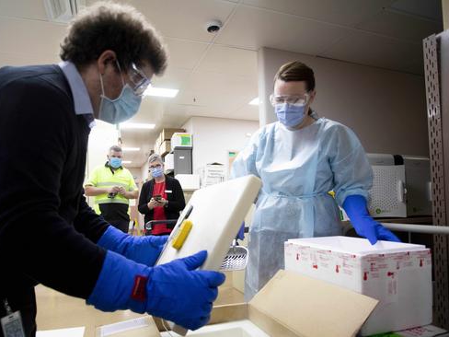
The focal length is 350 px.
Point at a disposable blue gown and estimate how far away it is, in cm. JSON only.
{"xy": [298, 188], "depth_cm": 145.7}
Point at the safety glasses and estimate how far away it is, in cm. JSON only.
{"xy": [289, 99], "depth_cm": 149.6}
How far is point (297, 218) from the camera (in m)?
1.433
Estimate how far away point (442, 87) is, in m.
1.420
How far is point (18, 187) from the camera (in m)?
0.624
